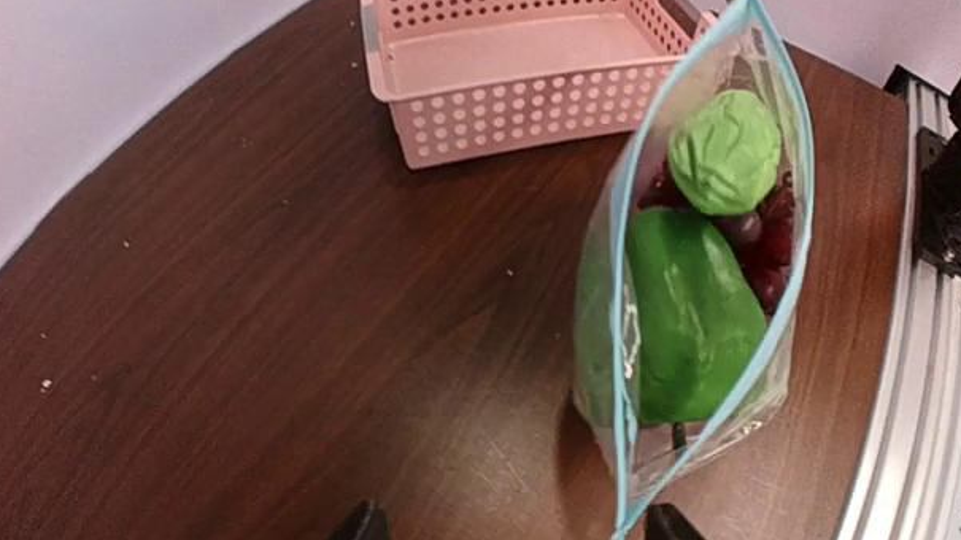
Q1. Which side, right or left, should the arm veer to avoid clipping the green vegetable at (x=699, y=313)?
A1. left

Q2. If I pad the canvas so the green vegetable at (x=699, y=313) ends up centred, which side needs the extra padding, left or right?
A2. right

